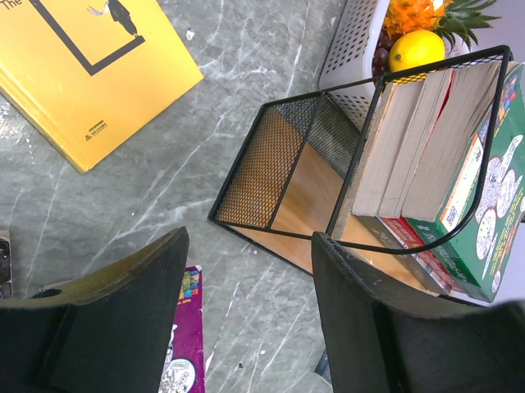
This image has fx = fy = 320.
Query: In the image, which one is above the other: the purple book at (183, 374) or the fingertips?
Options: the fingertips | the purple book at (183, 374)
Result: the fingertips
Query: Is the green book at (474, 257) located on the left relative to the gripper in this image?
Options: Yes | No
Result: No
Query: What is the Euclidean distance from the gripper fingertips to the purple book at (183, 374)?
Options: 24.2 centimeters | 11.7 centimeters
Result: 24.2 centimeters
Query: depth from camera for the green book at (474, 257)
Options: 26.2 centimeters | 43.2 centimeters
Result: 26.2 centimeters
